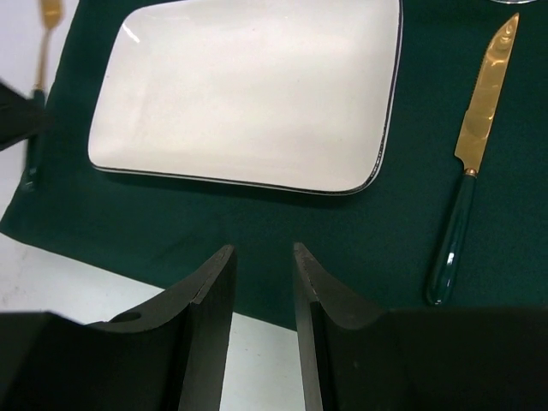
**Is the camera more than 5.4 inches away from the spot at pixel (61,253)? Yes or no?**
yes

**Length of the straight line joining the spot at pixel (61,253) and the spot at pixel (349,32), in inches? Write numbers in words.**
twelve inches

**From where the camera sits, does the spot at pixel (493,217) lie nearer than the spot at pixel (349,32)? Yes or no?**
yes

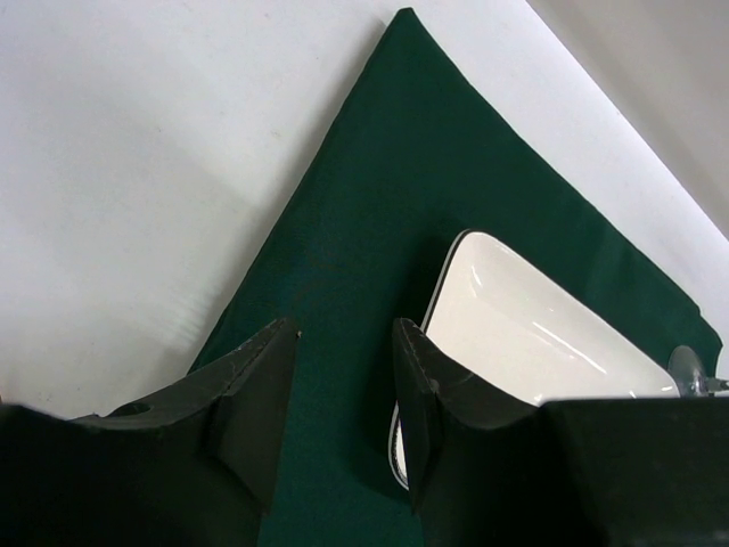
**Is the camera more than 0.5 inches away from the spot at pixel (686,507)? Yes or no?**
yes

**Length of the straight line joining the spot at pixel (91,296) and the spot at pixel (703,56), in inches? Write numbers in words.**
twenty-two inches

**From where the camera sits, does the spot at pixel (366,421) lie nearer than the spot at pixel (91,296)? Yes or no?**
no

